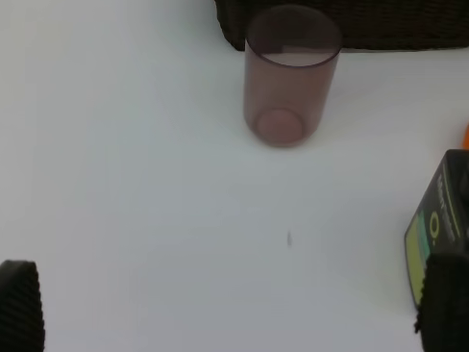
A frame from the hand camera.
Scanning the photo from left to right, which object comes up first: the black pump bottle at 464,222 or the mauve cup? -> the mauve cup
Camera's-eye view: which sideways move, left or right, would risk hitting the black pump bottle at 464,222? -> right
